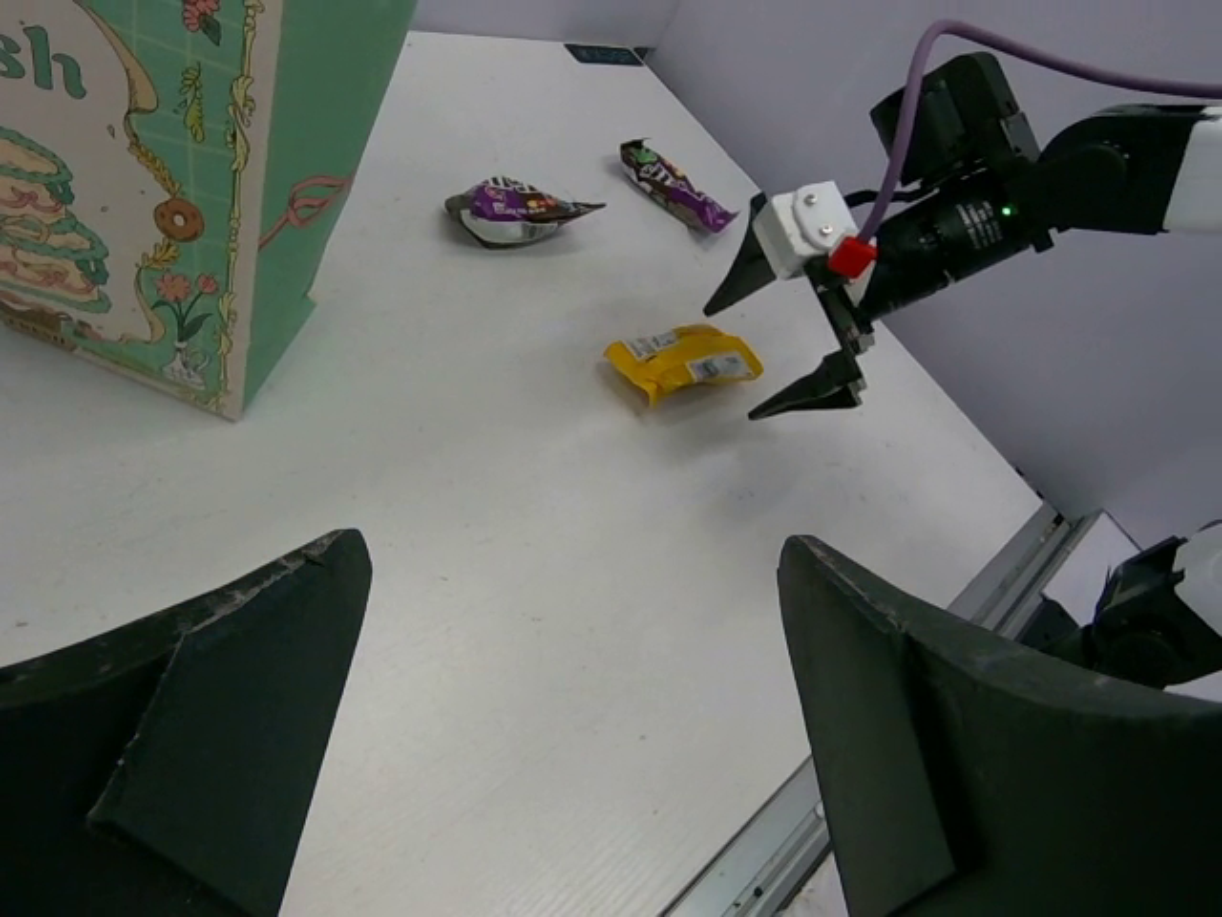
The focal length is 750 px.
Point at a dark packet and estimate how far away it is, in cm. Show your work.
Pixel: (652, 170)
Edges: (622, 148), (722, 228)
Size in the image = sqrt((722 - 622)^2 + (228 - 148)^2) = 128 px
Physical size: about 12.2 cm
Distance = focal length * physical size / size in the image = 750 * 12.2 / 128 = 71.5 cm
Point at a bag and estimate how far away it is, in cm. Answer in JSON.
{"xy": [184, 138], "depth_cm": 29.1}
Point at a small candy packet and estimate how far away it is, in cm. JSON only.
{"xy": [694, 354], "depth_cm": 56.6}
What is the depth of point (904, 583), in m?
0.574
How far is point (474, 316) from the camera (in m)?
0.532
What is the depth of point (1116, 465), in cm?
73.6
